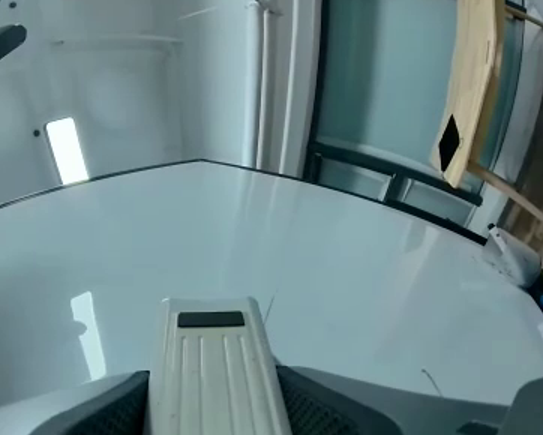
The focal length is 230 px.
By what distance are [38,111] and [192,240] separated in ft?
7.11

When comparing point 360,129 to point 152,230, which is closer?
point 152,230

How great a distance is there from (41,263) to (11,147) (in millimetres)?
2093

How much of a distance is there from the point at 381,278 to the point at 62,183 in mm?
1717

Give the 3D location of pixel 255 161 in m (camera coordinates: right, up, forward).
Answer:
(-0.118, 0.461, 1.892)

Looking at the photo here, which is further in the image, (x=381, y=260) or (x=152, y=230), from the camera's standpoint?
(x=381, y=260)

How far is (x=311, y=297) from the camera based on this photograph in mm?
176

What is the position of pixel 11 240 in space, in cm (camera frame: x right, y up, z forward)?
(-28.3, -0.8, 14.7)

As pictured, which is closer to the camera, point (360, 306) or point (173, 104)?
point (360, 306)

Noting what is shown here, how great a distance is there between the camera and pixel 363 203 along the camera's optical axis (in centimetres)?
51.6

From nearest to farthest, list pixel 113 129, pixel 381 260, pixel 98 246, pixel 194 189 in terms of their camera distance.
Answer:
pixel 98 246 → pixel 381 260 → pixel 194 189 → pixel 113 129

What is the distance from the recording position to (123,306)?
119 mm

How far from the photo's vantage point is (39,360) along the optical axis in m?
0.06

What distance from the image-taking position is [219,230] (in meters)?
0.26

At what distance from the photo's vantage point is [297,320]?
5.85 inches

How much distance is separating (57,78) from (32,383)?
2.30 meters

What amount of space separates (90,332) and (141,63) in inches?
103.14

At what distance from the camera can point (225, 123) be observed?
2049mm

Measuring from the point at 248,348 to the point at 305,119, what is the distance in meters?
2.32

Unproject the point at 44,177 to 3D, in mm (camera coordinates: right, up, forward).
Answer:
(-1865, 463, 1345)

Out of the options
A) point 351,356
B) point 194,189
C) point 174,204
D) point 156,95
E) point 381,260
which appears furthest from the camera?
point 156,95

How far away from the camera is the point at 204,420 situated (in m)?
0.05

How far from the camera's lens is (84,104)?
152.2 centimetres
